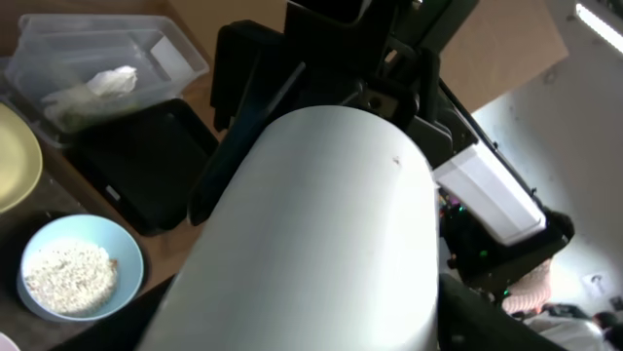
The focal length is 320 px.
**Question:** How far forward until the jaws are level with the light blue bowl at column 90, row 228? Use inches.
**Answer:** Approximately 9.6 inches.

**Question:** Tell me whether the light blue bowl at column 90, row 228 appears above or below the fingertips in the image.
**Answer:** Above.

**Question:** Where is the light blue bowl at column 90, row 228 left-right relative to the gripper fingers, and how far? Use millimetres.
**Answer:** Left: 273 millimetres.

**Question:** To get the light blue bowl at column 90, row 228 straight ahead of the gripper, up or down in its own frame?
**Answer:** Down.

